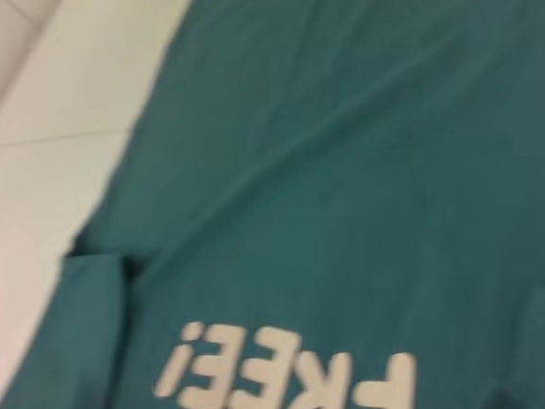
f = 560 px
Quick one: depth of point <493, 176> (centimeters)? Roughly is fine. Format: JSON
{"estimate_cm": 32}
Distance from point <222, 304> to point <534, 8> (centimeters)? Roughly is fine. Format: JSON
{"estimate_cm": 28}
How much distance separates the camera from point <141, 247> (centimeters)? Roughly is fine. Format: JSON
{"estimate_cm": 47}
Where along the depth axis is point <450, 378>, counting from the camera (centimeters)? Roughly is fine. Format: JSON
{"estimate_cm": 28}
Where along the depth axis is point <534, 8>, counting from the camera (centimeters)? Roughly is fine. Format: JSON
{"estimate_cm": 36}
